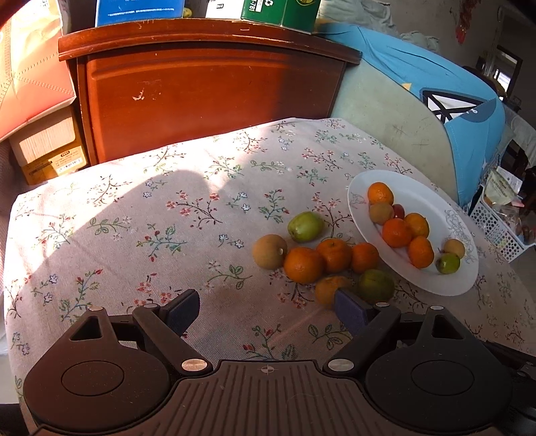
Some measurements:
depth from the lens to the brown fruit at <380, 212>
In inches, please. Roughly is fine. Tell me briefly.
10 inches, roughly.

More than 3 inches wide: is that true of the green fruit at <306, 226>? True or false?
false

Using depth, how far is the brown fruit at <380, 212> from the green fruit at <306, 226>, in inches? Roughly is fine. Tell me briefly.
Roughly 4 inches in a straight line.

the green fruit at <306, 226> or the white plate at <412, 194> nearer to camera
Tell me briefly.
Looks like the green fruit.

